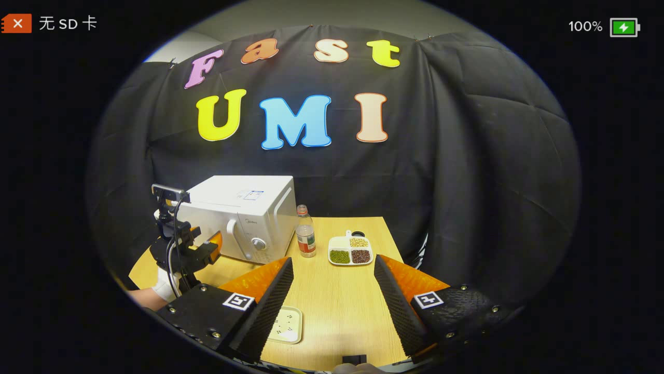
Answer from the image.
Operator: Depth estimate for the divided dish at (351, 252), please. (in inches) Tell me briefly.
Robot: I'd estimate 21.8 inches.
Operator: What's the extra depth of the bottle at (305, 239) beyond the table at (337, 301), in inches? Tell me briefly.
Robot: Roughly 5.6 inches.
Operator: Checking: how far is the spot at (342, 133) from my camera right now, in inches? Tell me briefly.
Robot: Approximately 30.0 inches.
